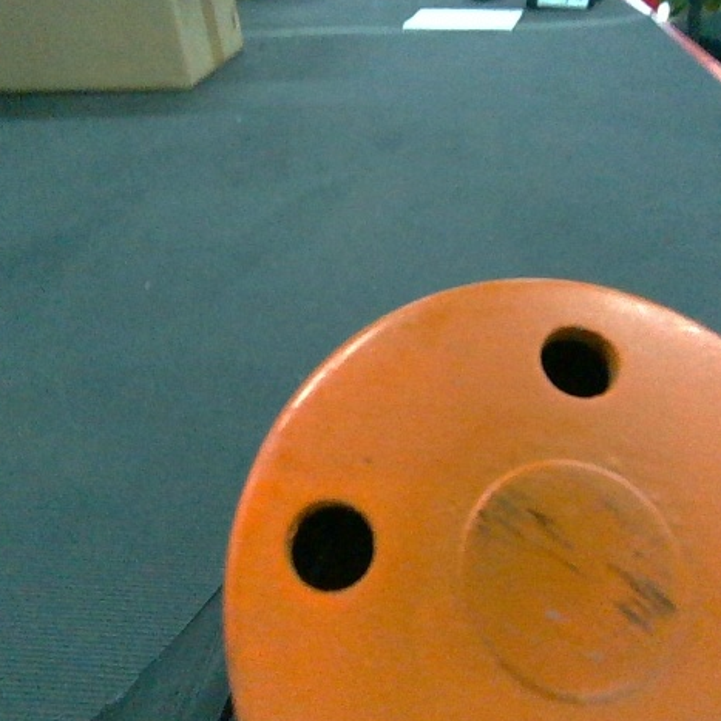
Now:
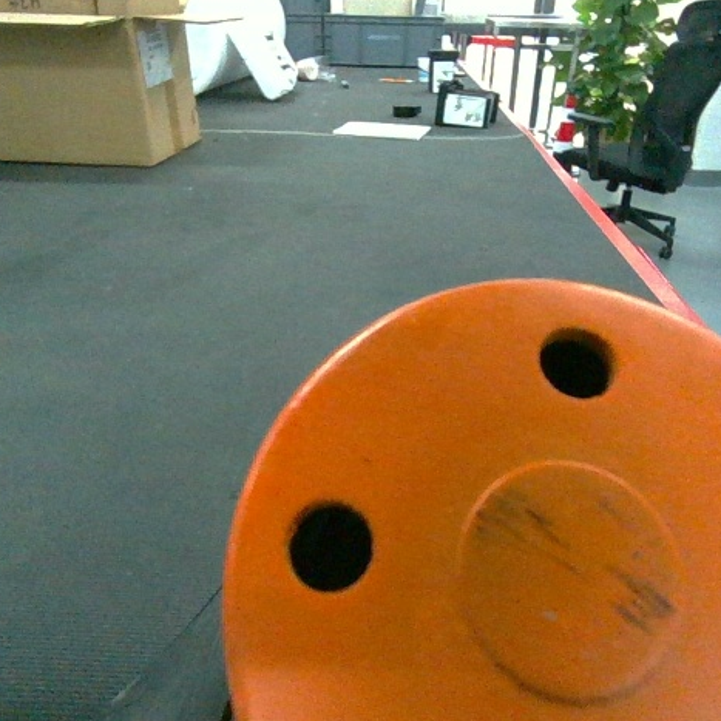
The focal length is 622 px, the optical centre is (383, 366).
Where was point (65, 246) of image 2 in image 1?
[89, 216]
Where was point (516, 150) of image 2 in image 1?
[640, 39]
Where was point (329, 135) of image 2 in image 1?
[399, 31]
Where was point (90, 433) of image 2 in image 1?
[136, 572]
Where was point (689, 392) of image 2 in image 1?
moved
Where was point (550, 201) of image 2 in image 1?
[710, 114]
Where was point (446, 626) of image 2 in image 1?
moved
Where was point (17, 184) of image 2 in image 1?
[30, 124]
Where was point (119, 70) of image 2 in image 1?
out of view
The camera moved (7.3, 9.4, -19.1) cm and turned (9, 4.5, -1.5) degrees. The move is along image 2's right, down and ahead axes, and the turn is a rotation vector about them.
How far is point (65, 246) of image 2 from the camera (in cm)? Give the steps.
Match in image 1: (89, 216)
Lens distortion: small
Without the rotation = (89, 216) rotated by (-9, -4.5, 1.5) degrees = (38, 304)
Shift in y = 304 - 246 = 58 px
Pixels from centre = 304 - 366 = -62 px
Depth = (focal length × move down - pixels from centre × move ahead) / shift = (622 × 9.4 - (-62) × (-19.1)) / 58 = (5846.8 - 1184.2) / 58 = 4662.6 / 58 = 80.4 cm
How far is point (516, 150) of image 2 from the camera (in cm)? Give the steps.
Match in image 1: (640, 39)
Lens distortion: small
Without the rotation = (640, 39) rotated by (-9, -4.5, 1.5) degrees = (577, 168)
Shift in x = 577 - 516 = 61 px
Pixels from centre = 577 - 383 = 194 px
Depth = (focal length × move right - pixels from centre × move ahead) / shift = (622 × 7.3 - 194 × (-19.1)) / 61 = (4540.6 - (-3705.4)) / 61 = 8246 / 61 = 135.2 cm
